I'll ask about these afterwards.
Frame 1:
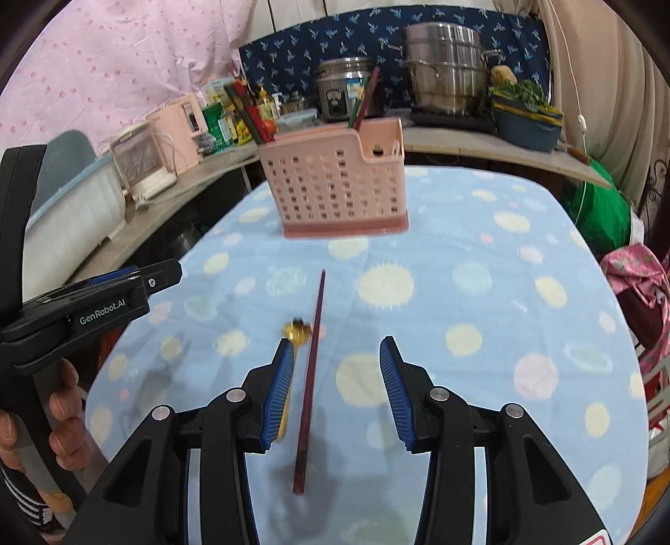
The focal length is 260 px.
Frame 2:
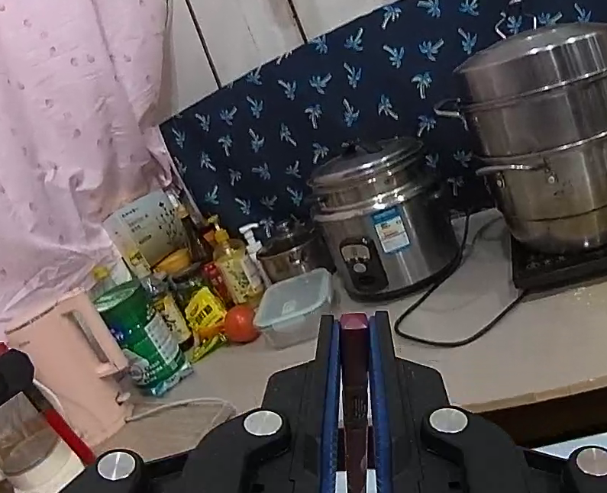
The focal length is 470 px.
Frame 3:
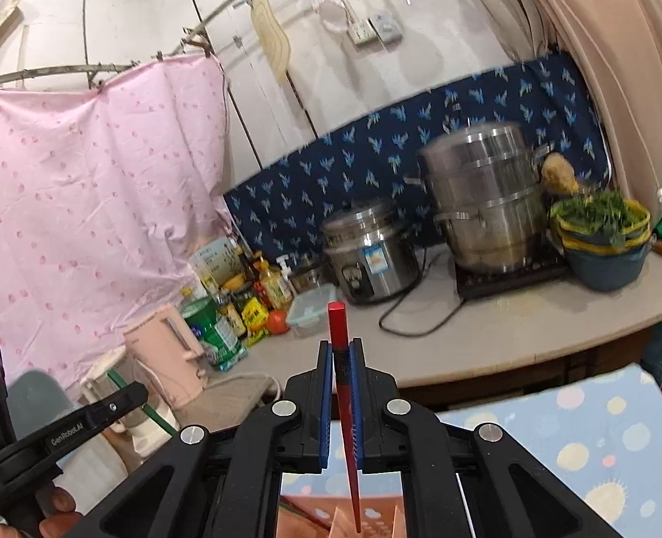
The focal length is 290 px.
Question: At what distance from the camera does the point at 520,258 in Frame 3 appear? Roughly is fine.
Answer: Roughly 56cm.

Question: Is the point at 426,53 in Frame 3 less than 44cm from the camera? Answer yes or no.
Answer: no

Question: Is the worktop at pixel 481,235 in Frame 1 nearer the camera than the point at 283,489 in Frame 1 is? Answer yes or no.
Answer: no

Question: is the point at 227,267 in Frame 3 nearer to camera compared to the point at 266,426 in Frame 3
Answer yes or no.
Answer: no

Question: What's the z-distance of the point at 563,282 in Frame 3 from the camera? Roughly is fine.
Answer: I'd estimate 52cm.

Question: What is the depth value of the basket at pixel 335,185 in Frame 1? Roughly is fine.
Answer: About 31cm.

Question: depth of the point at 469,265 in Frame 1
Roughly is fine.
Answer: I'd estimate 27cm.

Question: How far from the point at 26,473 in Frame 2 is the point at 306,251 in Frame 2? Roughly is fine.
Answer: It comes to 76cm.

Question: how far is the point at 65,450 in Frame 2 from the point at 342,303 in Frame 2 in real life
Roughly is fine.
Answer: 60cm or so.

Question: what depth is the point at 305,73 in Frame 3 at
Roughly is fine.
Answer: Maybe 98cm.

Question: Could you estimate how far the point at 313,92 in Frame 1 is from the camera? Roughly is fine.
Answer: 103cm.

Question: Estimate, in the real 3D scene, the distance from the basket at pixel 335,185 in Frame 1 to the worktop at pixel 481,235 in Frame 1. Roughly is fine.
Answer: roughly 21cm

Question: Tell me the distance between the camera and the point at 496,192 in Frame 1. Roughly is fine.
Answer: Around 39cm.

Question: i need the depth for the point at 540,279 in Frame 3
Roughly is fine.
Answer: Approximately 54cm.

